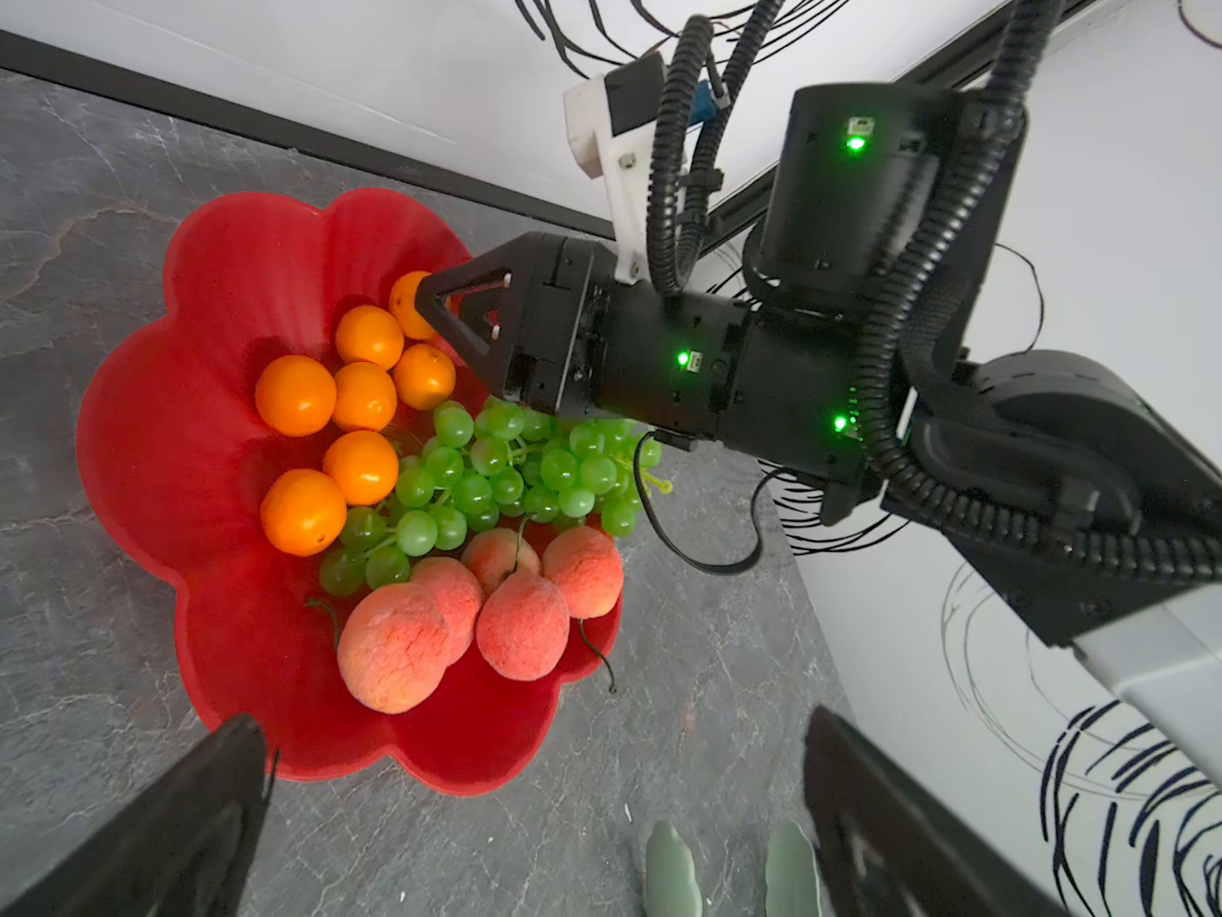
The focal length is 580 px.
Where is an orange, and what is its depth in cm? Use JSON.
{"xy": [304, 509], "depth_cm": 23.1}
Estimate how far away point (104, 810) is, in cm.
18.4
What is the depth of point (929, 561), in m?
0.56
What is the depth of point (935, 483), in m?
0.17
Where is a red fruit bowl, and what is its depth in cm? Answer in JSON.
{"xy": [269, 263], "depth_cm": 25.0}
